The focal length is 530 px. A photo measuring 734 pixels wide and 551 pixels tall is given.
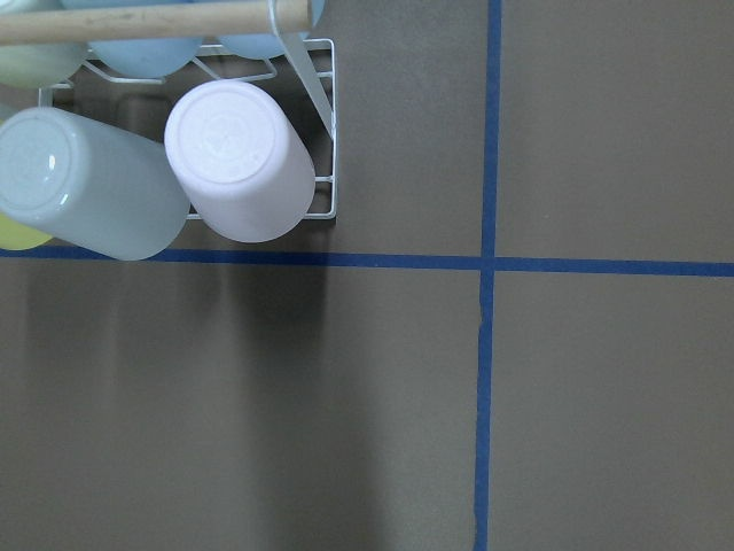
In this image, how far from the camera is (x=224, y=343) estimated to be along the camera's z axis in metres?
0.40

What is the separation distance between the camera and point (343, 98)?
0.40m

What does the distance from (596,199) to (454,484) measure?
0.23m

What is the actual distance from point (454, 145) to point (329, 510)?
284 mm

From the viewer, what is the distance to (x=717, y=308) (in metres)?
0.38

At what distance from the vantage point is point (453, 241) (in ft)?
1.28

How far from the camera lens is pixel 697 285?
0.38 meters

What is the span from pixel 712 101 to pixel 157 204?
1.264 ft

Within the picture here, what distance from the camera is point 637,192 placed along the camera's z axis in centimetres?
38.3

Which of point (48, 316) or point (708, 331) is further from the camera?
point (48, 316)

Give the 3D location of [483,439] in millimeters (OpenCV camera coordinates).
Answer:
(83, 119, 383)

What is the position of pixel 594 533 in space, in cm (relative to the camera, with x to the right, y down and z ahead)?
(16.0, 18.4, 37.4)

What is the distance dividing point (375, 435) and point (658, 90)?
0.33 metres

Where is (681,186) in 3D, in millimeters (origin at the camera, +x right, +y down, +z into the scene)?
(225, -63, 380)

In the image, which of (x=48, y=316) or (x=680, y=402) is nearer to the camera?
(x=680, y=402)

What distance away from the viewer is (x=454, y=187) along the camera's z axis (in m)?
0.39

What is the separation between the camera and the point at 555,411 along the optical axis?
0.38m

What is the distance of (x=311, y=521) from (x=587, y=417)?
0.21m

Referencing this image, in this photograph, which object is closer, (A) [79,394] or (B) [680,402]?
(B) [680,402]

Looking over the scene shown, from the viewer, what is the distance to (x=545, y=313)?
1.258 feet

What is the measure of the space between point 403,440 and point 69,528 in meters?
0.26
